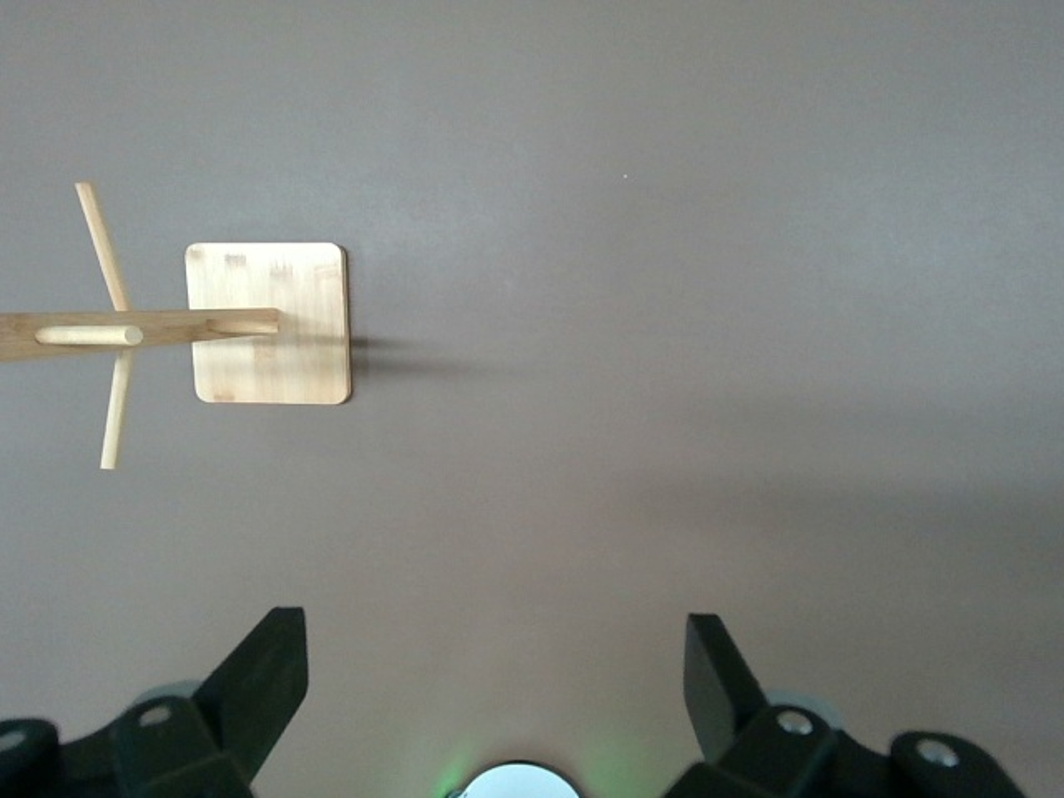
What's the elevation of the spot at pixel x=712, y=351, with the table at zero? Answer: It's 0.0 cm up.
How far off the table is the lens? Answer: The camera is at 64.2 cm.
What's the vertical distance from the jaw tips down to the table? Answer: The drop is 49.0 cm.
